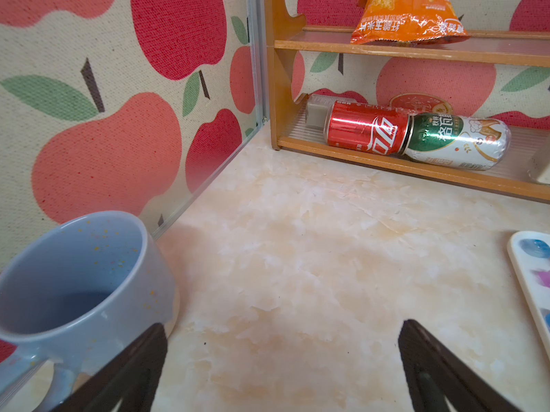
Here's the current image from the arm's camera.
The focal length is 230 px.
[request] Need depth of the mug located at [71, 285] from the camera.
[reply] 19.4 centimetres
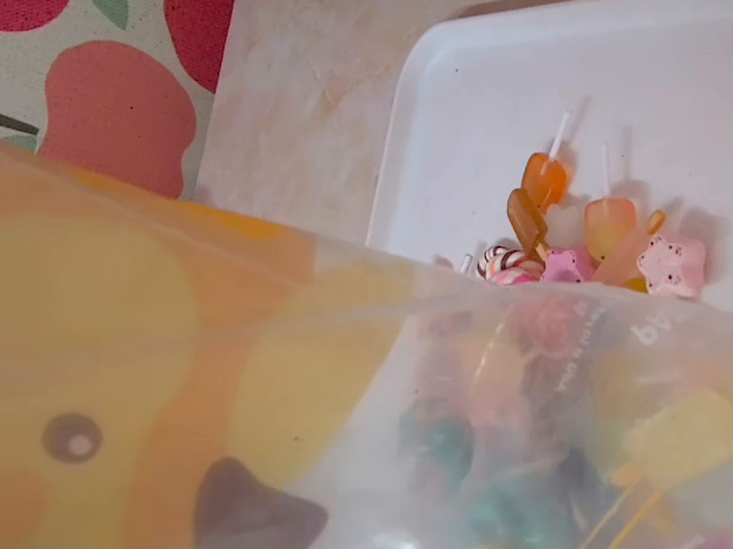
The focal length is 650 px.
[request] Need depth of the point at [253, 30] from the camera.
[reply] 61.2 centimetres
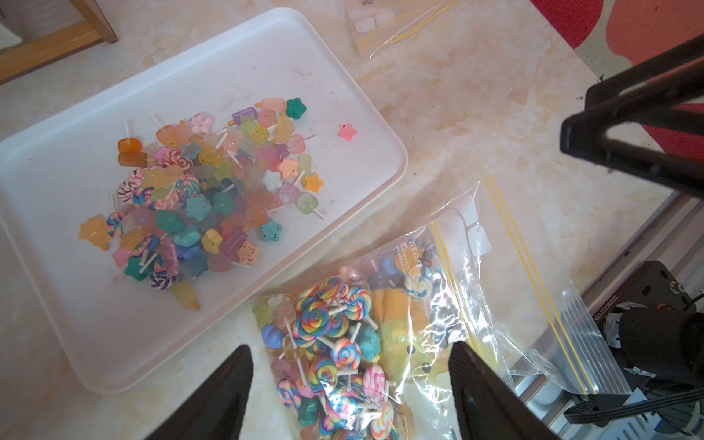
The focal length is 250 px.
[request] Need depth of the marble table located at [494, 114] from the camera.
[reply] 33.9 centimetres
